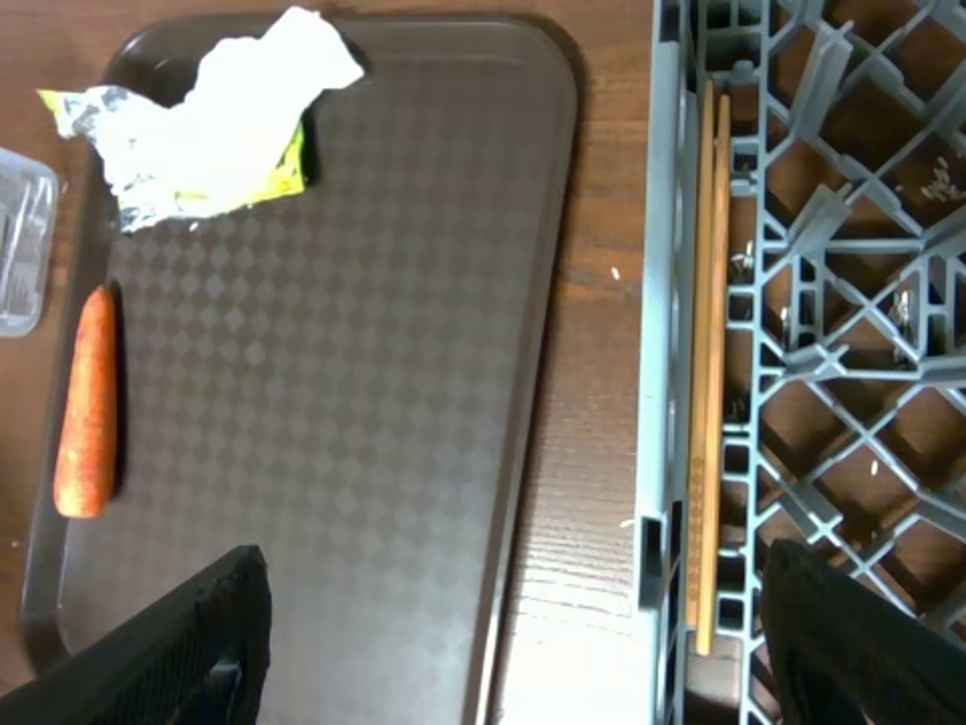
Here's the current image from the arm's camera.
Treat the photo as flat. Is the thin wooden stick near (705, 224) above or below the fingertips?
In the photo, the thin wooden stick near (705, 224) is above the fingertips.
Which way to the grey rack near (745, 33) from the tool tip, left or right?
Pretty sure it's right.
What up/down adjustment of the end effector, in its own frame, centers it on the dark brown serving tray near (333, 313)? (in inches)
Go 2.2 in down.
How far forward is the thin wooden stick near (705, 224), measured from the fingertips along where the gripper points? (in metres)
I'd say 0.211 m.
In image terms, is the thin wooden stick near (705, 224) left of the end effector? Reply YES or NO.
NO.
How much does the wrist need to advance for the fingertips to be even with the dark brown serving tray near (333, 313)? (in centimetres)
26.6 cm ahead.
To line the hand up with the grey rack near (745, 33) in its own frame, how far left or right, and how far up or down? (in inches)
The gripper should go 4.0 in right and 3.3 in up.
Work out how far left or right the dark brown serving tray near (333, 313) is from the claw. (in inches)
That's 4.1 in left.
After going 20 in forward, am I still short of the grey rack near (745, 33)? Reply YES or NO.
NO.
